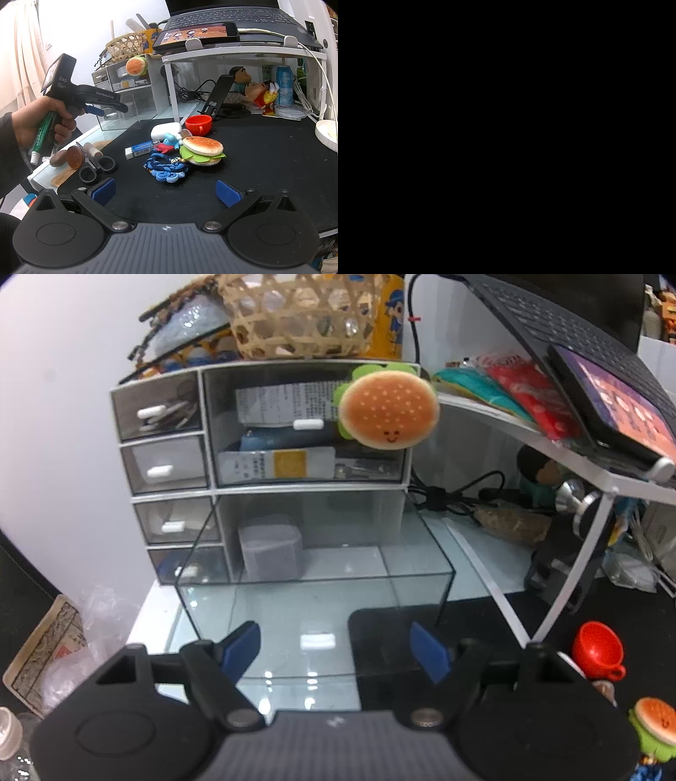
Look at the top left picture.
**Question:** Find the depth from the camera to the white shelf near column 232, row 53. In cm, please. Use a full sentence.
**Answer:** From the lens, the white shelf near column 232, row 53 is about 21.9 centimeters away.

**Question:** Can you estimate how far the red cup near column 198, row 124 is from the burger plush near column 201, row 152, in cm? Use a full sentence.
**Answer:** The estimated distance from the red cup near column 198, row 124 to the burger plush near column 201, row 152 is 9.5 centimeters.

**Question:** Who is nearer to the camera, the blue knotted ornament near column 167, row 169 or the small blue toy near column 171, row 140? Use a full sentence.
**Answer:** Measured from the camera, the closer of the blue knotted ornament near column 167, row 169 and the small blue toy near column 171, row 140 is the blue knotted ornament.

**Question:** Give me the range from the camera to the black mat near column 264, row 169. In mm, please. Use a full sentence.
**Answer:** The black mat near column 264, row 169 is at a depth of 163 millimeters.

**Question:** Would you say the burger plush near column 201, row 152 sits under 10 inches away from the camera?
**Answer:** Yep

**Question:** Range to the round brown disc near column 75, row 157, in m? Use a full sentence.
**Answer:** Along the camera's viewing axis, the round brown disc near column 75, row 157 is 0.260 meters out.

